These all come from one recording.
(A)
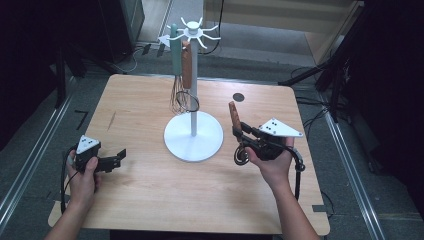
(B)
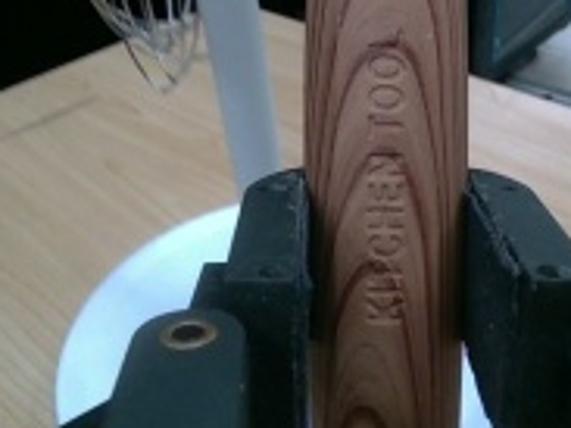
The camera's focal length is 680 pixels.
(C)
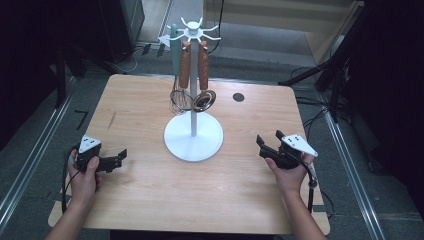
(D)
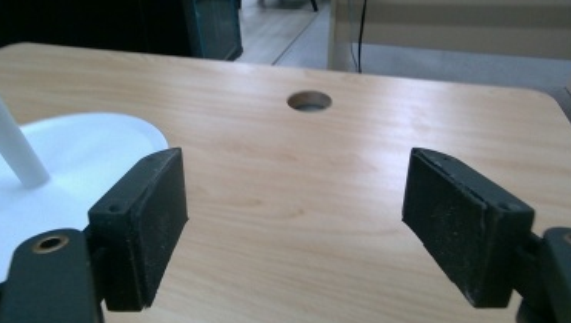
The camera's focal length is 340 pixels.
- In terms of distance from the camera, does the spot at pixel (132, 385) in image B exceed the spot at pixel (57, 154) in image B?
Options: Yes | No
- No
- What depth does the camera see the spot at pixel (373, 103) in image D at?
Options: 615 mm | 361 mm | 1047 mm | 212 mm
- 361 mm
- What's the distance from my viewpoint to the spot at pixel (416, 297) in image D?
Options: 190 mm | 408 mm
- 190 mm
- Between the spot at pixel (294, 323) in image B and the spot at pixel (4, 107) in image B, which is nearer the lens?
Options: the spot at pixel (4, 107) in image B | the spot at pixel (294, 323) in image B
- the spot at pixel (294, 323) in image B
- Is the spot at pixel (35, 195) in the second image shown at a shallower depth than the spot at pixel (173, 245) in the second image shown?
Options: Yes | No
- No
